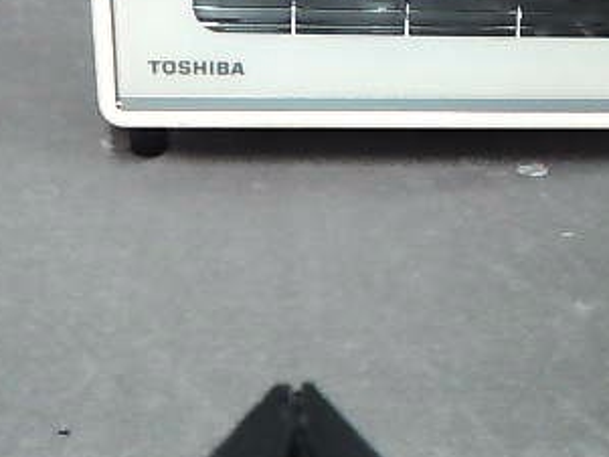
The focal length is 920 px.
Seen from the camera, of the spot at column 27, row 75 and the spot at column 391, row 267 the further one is the spot at column 27, row 75.
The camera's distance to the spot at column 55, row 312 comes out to 34 cm.
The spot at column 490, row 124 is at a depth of 43 cm.
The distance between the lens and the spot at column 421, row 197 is 42 cm.
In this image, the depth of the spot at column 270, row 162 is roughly 44 cm.
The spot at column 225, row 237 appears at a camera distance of 38 cm.
